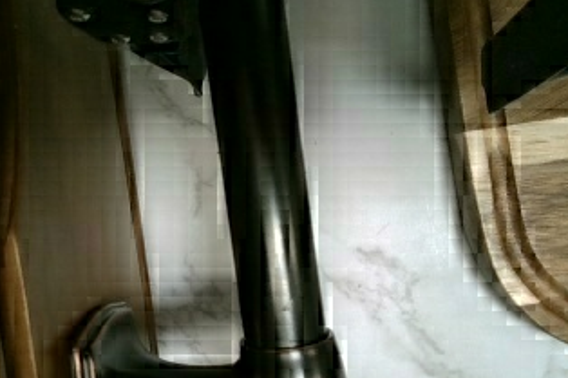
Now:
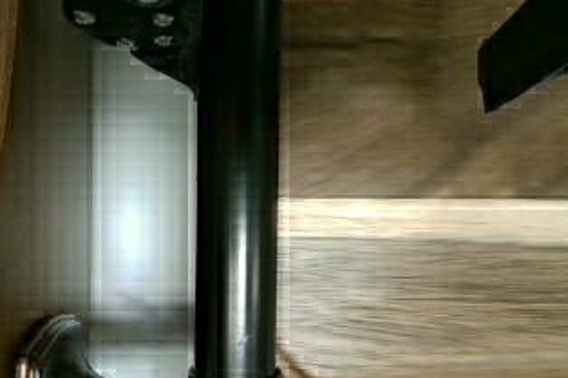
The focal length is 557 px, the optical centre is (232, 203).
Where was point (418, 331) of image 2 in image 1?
out of view
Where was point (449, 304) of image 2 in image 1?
out of view
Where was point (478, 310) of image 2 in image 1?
out of view
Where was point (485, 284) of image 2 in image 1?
out of view
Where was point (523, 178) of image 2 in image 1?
out of view
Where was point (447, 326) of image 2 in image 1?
out of view
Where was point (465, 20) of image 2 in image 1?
out of view
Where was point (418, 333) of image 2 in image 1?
out of view
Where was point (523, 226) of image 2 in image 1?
out of view
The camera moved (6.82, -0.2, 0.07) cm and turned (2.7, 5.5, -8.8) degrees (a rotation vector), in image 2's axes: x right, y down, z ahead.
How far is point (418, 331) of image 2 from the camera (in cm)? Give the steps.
In image 1: out of view, so can't triangulate
Depth ~ 21.0 cm
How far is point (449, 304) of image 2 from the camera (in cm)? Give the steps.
In image 1: out of view, so can't triangulate
Depth ~ 21.0 cm
